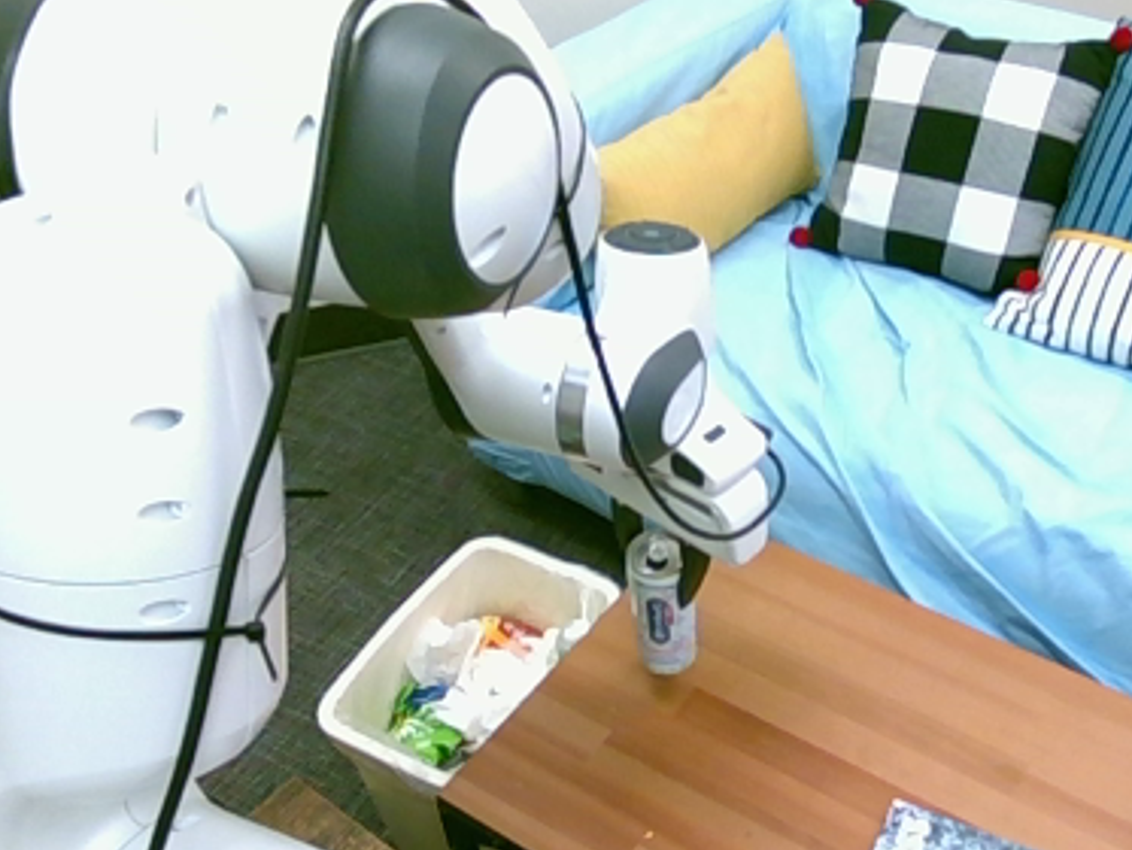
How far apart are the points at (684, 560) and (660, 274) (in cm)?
27.5
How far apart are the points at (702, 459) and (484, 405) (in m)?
0.171
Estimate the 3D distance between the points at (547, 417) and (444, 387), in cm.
7.3
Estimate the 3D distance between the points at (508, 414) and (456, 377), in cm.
4.1
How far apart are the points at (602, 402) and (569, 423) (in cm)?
2.9
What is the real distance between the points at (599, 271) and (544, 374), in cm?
9.4
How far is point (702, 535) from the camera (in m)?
0.956
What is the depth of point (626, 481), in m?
0.991
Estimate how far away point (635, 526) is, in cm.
103.7
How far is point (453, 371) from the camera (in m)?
0.787
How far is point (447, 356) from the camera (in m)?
0.767
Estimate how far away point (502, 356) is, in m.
0.797
